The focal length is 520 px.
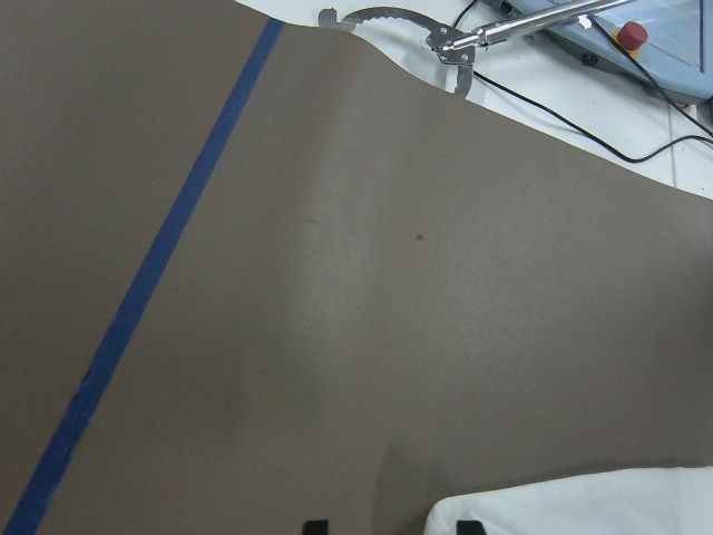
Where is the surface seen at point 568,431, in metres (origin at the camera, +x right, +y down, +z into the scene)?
(0.107, 0.081, 0.261)

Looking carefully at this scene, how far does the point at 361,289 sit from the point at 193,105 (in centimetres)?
13.5

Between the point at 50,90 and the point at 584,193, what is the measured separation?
315mm

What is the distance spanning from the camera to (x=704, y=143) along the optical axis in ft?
1.892

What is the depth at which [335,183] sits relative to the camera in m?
0.285

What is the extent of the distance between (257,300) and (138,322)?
0.052 meters

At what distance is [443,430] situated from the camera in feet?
0.796

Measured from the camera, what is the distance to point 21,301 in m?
0.213

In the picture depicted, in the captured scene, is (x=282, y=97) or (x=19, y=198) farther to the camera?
(x=282, y=97)

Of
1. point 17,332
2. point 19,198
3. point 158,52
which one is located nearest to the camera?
point 17,332

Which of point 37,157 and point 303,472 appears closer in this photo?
point 303,472

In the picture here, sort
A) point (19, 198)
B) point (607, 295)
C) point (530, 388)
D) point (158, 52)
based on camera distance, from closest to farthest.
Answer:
point (19, 198) < point (530, 388) < point (158, 52) < point (607, 295)

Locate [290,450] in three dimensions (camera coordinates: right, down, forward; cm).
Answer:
(-2.8, 7.6, 21.9)

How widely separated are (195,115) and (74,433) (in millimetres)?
166

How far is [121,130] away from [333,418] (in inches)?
6.92

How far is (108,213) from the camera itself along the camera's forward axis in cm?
24.0

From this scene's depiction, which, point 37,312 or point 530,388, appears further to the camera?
point 530,388

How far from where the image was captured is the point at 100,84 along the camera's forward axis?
0.879 feet

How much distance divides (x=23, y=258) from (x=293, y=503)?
15.4 cm

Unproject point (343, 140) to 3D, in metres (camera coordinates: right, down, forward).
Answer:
(-0.008, -0.075, 0.299)

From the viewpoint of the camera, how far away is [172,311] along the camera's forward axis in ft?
0.753

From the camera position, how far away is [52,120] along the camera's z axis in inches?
9.89

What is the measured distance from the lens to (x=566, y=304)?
0.970ft
